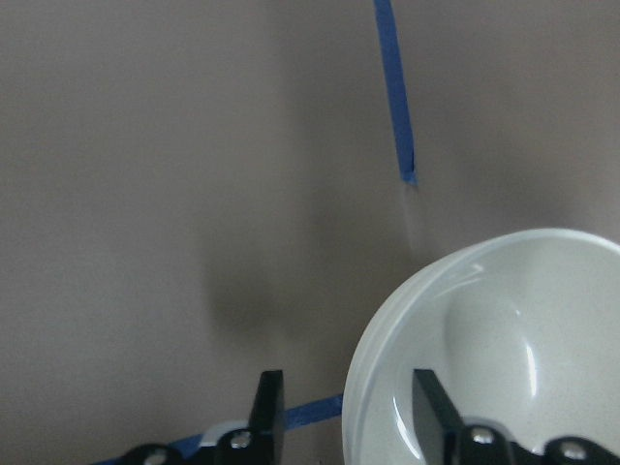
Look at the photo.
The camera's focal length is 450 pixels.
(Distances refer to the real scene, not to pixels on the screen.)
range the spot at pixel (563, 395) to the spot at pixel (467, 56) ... 0.178 meters
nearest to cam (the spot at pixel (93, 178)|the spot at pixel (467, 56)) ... The spot at pixel (93, 178)
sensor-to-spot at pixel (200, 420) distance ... 0.202 meters
